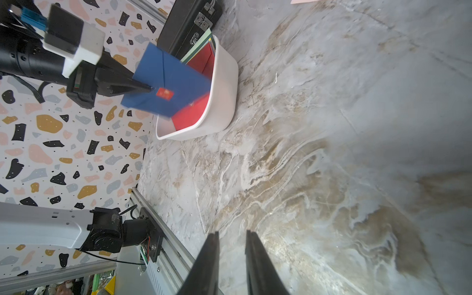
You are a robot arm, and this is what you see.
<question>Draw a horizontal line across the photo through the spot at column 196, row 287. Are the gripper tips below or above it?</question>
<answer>above</answer>
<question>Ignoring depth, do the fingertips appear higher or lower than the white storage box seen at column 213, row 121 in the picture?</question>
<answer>lower</answer>
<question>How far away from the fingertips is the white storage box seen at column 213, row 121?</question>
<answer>0.201 m</answer>
